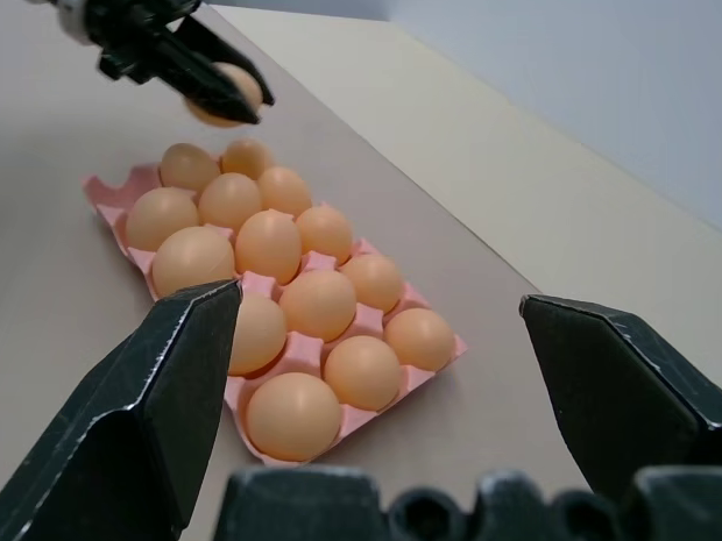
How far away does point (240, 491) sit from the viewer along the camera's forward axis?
48mm

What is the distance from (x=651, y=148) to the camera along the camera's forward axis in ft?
2.041

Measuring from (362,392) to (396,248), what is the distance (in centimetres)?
17.4

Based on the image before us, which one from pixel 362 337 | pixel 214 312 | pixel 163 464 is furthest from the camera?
pixel 362 337

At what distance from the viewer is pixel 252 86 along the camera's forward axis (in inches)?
12.39

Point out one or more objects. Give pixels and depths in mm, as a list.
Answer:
- carton (103,189): 300 mm

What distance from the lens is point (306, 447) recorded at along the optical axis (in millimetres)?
200

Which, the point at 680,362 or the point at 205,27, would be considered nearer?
the point at 680,362

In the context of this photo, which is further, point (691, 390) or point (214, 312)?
point (214, 312)

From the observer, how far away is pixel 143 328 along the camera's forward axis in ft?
0.222

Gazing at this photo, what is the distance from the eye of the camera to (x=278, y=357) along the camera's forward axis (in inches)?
9.09

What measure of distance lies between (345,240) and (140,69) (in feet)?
0.548

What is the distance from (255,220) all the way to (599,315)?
22.7 centimetres

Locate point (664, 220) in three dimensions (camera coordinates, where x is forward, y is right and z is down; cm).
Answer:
(57.7, 37.9, -6.3)

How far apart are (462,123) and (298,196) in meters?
0.392

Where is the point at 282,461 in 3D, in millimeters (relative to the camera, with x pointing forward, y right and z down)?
(200, -34, 84)

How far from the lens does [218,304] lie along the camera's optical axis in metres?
0.085

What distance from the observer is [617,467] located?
0.235 ft
